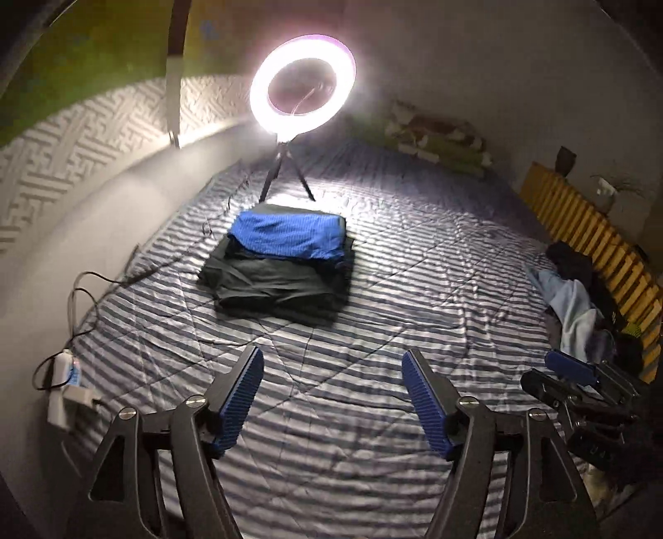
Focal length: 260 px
I need to know: is the striped bedspread at (373, 290) nearer the camera than the spot at pixel (190, 444) is? Reply YES or NO.
Answer:
NO.
what's the real distance the blue garment at (286, 236) to the spot at pixel (422, 319)
Tell me briefly.
Answer:
Looks like 11.3 inches.
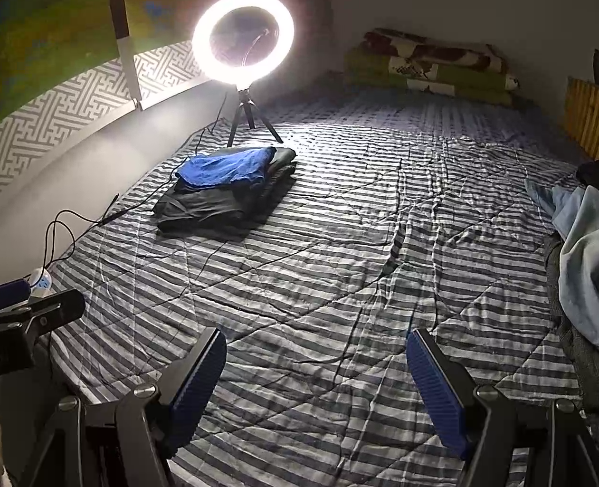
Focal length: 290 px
I need to know: is the bed at (362, 258) nearer the camera than the spot at pixel (541, 106) is? Reply YES or NO.
Answer:
YES.
what's the real distance the spot at pixel (154, 205) to the bed at (362, 258)
Tell me briefly.
Answer:
Looks like 17.7 inches.
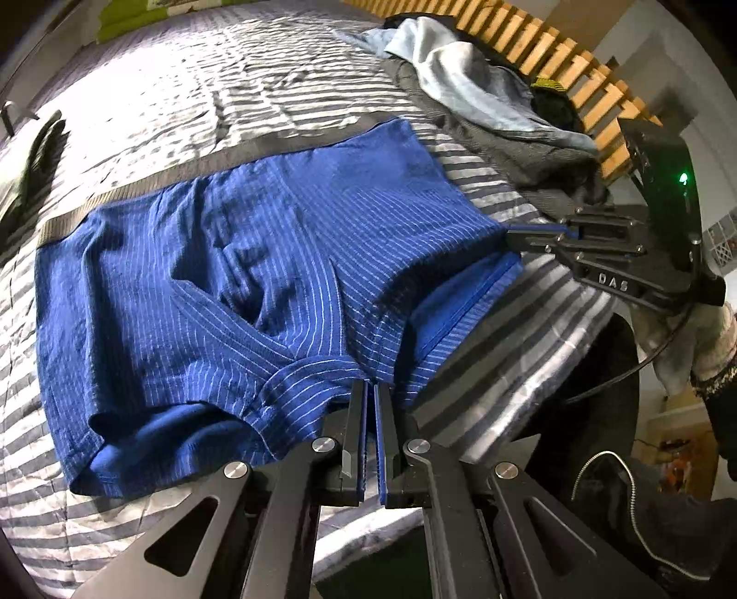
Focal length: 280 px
I need to know: is the spot at pixel (365, 206) nearer the camera than the blue pinstriped boxer shorts at (240, 286) is? Reply YES or NO.
Answer:
NO.
what's the real distance the blue pinstriped boxer shorts at (240, 286) to the spot at pixel (584, 256)
Tell me briefly.
Answer:
Looks like 8.7 inches.
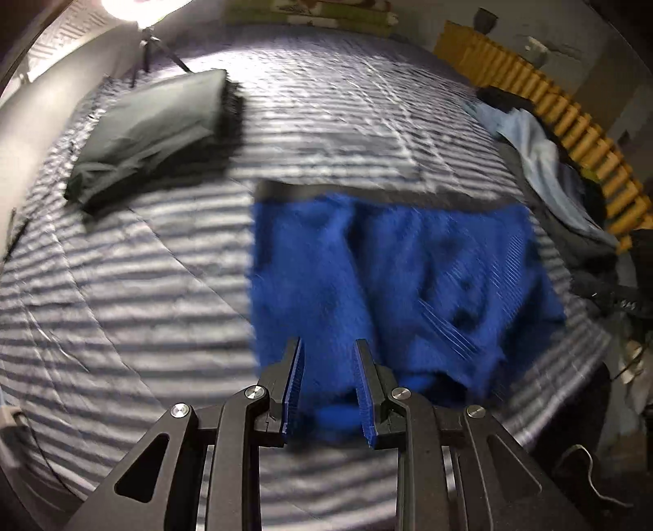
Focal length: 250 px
I need to know: is the grey-and-white striped bedspread at (123, 286) nearer the camera than the dark grey waistband at (398, 197) is? Reply YES or NO.
Answer:
YES.
what's the real distance the dark grey waistband at (398, 197) to the spot at pixel (164, 306)
Tell me briefly.
Answer:
Looks like 10.9 inches.
